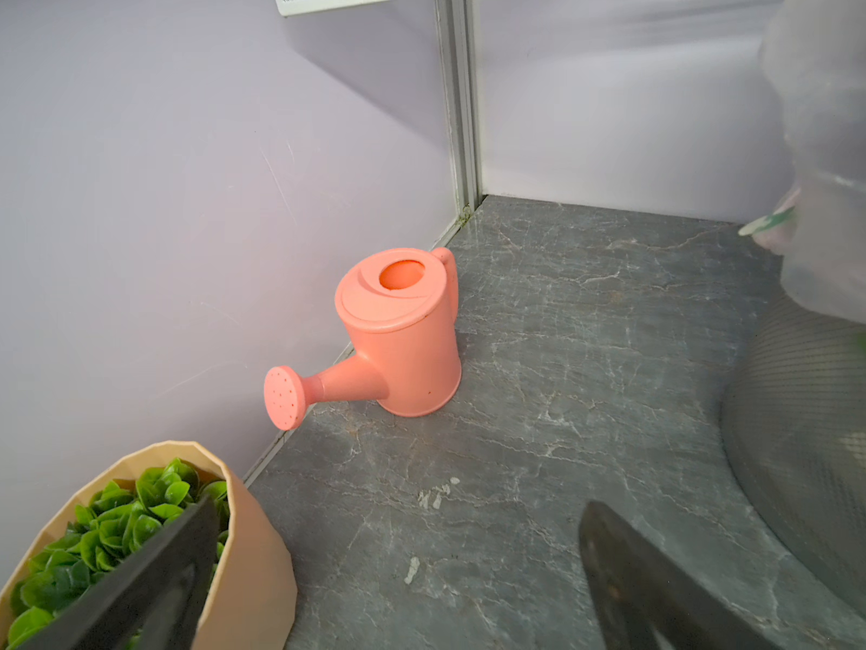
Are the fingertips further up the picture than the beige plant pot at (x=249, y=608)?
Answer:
Yes.
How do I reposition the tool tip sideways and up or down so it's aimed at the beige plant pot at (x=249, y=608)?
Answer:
Go 7.5 centimetres to the left and 13.5 centimetres down.
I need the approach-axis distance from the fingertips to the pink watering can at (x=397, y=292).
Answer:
That'd be 21.1 centimetres.
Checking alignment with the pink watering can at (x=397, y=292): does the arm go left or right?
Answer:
Should be right.
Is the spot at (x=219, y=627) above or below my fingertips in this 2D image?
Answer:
In the 2D image, the spot at (x=219, y=627) is below the fingertips.
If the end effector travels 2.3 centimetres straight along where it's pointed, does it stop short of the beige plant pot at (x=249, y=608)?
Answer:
yes
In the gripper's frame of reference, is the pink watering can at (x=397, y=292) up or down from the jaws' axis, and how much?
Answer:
The TCP, moving up or down in the gripper frame to center on the pink watering can at (x=397, y=292), needs to go 2.6 centimetres down.
